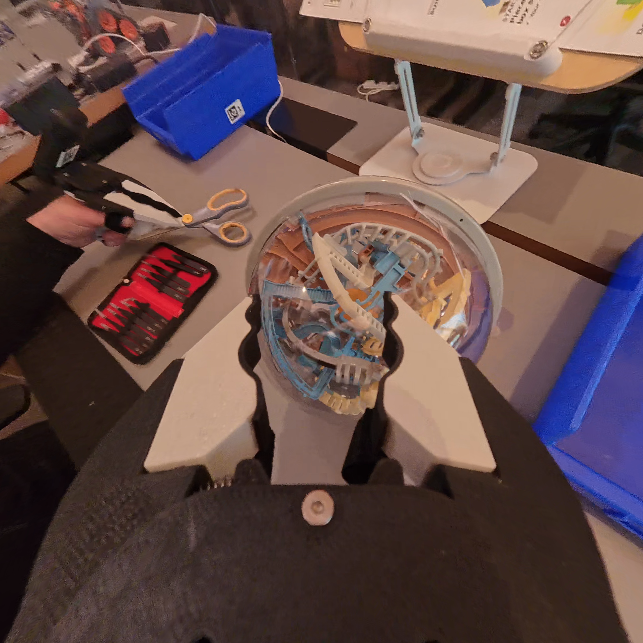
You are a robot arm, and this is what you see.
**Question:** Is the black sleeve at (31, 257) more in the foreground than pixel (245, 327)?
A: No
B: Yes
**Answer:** A

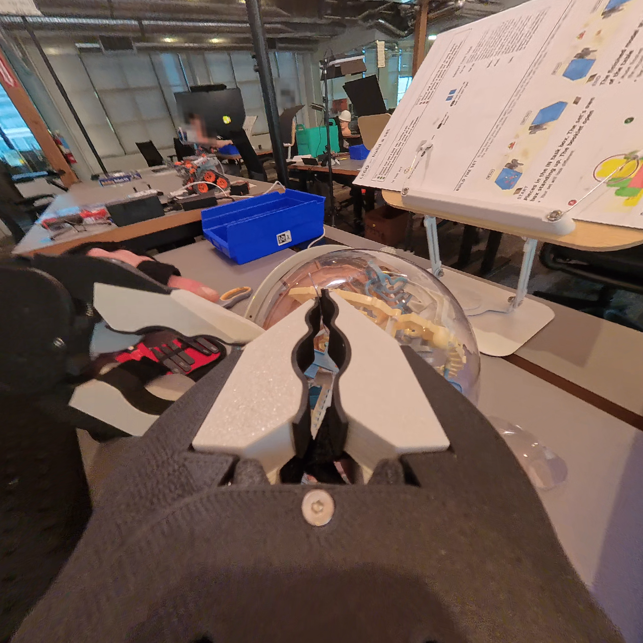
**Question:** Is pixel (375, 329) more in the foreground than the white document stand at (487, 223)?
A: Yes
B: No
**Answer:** A

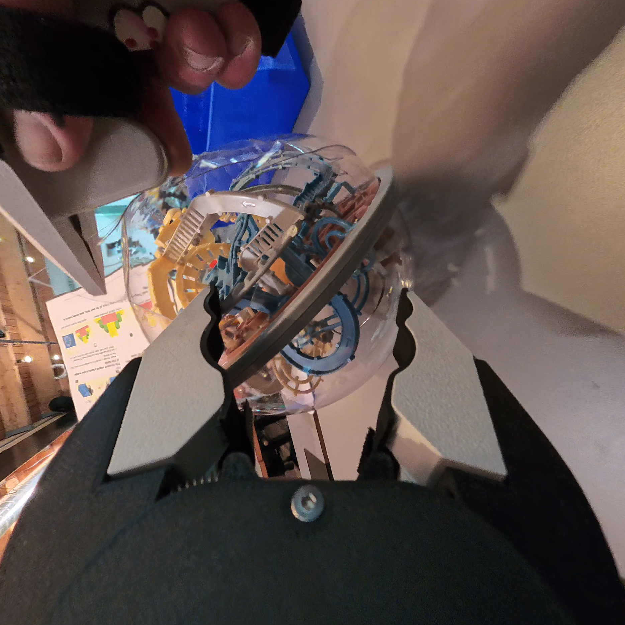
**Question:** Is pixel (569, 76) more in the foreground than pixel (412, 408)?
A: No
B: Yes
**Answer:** A

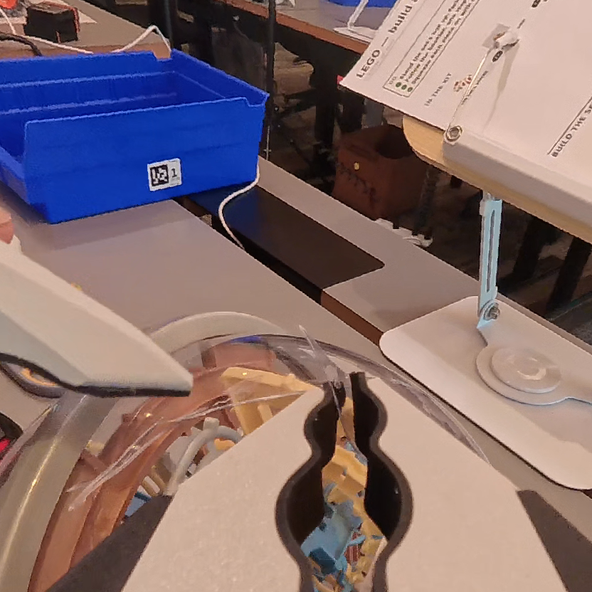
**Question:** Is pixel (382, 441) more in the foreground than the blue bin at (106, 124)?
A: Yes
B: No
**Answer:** A

